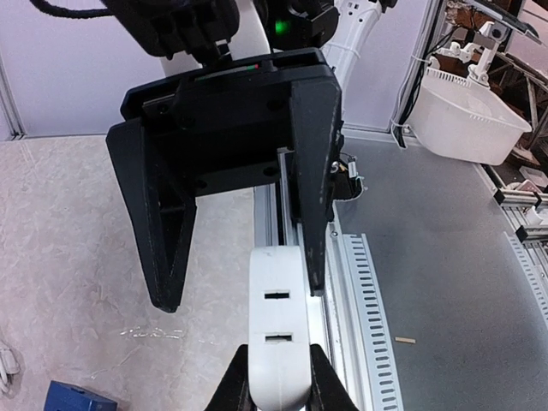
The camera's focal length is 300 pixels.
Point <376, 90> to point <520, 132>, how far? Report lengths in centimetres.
41.4 centimetres

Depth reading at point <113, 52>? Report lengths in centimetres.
53.8 centimetres

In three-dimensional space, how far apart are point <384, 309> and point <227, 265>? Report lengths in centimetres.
22.5 centimetres

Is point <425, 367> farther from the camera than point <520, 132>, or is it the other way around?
point <520, 132>

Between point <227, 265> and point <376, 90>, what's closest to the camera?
point <227, 265>

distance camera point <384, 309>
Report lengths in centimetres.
38.0 centimetres

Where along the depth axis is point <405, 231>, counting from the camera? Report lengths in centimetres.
48.4 centimetres

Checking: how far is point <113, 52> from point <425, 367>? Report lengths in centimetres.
80.4 centimetres

